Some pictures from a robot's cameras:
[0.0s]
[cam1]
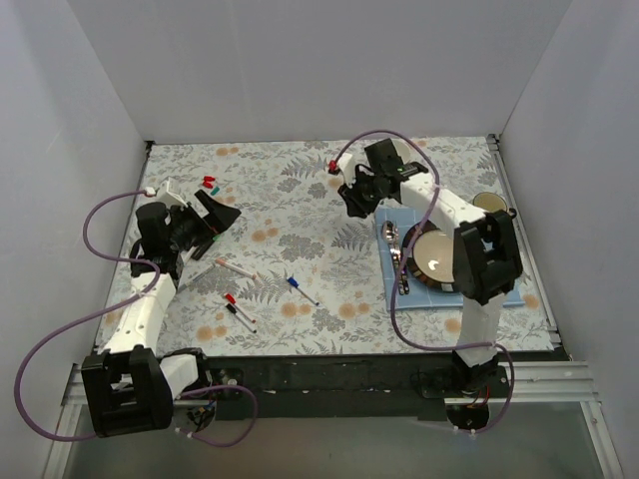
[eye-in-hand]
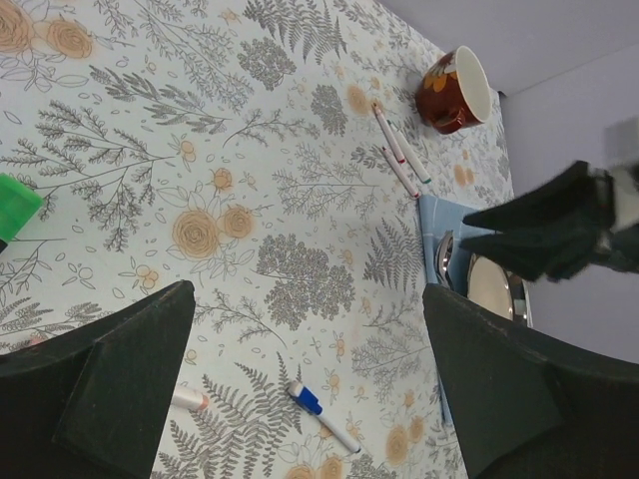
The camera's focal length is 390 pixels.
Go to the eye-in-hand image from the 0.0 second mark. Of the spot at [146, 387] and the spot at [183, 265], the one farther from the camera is the spot at [183, 265].
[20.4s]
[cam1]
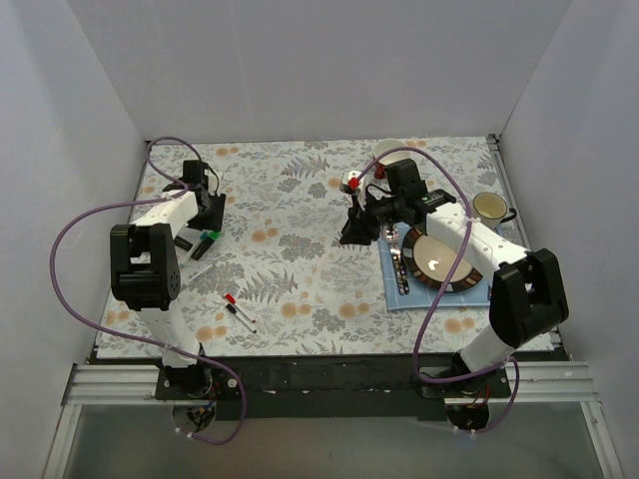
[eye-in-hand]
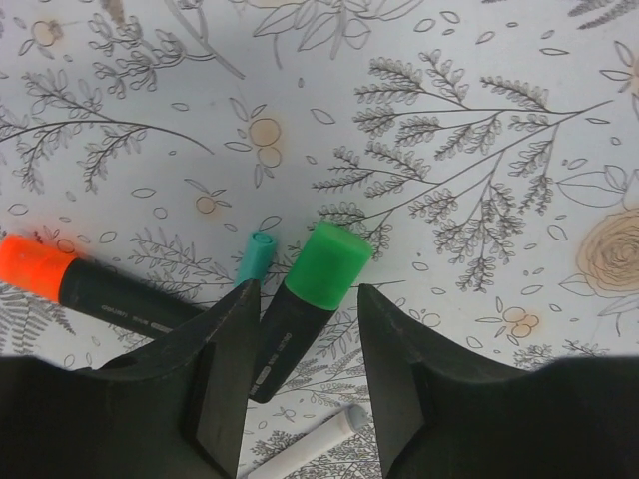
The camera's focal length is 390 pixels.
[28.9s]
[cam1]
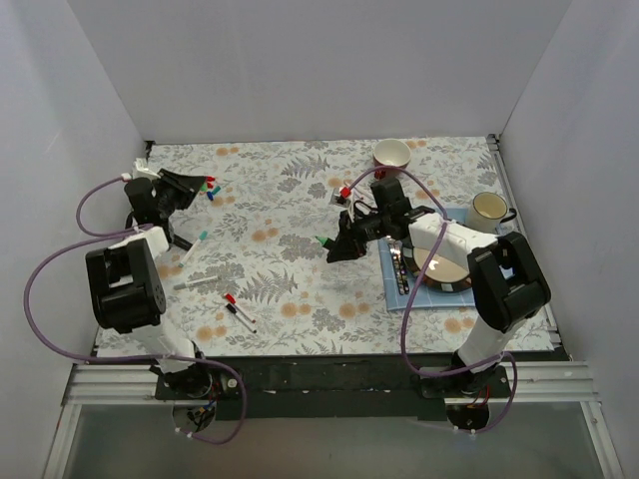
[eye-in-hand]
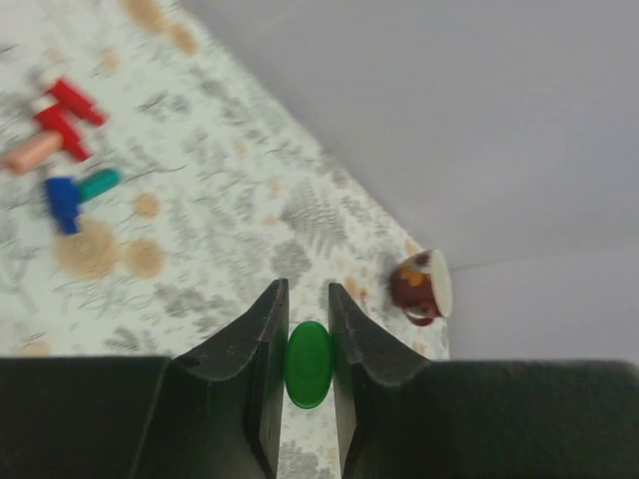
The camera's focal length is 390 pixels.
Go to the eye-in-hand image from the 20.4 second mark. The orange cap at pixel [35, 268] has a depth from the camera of 18.0 cm.
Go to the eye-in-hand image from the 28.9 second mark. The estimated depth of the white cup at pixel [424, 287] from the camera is 60.0 cm.
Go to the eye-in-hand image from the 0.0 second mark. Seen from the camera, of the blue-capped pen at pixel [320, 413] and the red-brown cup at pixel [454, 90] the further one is the red-brown cup.
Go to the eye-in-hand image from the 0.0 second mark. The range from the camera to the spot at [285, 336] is 35.5 cm.
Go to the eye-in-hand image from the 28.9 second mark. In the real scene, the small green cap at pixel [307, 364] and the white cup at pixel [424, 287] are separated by 51.9 cm, point to point.
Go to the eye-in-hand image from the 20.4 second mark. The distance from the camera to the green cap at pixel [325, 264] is 15.9 cm.
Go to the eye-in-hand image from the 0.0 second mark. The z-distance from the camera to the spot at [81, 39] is 27.3 cm.
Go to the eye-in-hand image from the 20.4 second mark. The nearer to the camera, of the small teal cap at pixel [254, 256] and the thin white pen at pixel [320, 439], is the small teal cap.
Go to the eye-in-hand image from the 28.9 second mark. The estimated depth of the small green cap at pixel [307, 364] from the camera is 11.3 cm.
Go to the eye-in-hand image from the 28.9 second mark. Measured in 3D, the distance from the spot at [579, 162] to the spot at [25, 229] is 64.9 cm.
